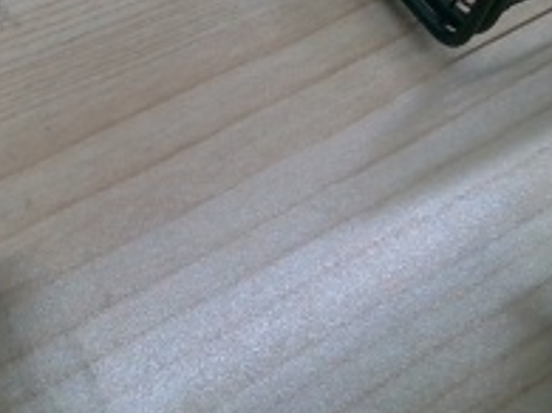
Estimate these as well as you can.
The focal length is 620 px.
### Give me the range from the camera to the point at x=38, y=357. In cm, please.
9.4 centimetres

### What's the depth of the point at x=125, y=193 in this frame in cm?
10.8 centimetres

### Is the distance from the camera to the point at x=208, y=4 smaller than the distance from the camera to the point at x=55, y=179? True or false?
False

